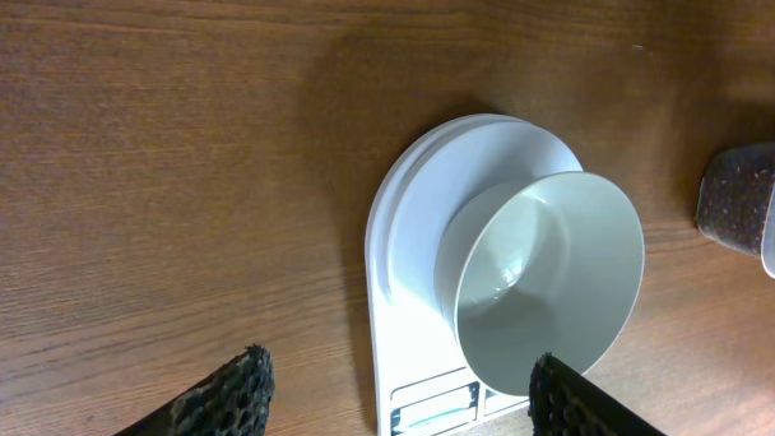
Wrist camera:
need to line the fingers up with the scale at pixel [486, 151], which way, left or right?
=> Aligning the TCP with the scale at pixel [486, 151] requires a shift to the right.
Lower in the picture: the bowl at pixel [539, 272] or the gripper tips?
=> The gripper tips are lower in the picture.
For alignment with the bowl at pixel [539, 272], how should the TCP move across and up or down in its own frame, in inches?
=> To line the gripper up with the bowl at pixel [539, 272] in its own frame, it should move 3.2 in right and 2.5 in down.
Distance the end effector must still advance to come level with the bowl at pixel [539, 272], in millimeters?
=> The along-axis distance from the fingertips to the bowl at pixel [539, 272] works out to 149 mm.
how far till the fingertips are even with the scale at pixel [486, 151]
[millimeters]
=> The approach-axis offset between the TCP and the scale at pixel [486, 151] is 151 mm.
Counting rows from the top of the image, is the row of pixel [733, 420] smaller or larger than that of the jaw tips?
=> The row number is larger for pixel [733, 420].
